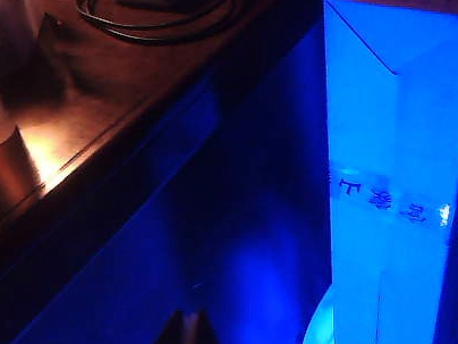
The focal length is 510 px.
The lateral correction needed for the tall box at (x=412, y=177) is to the right.
The fingertips would draw level with the tall box at (x=412, y=177) after a forward move of 28.3 cm.
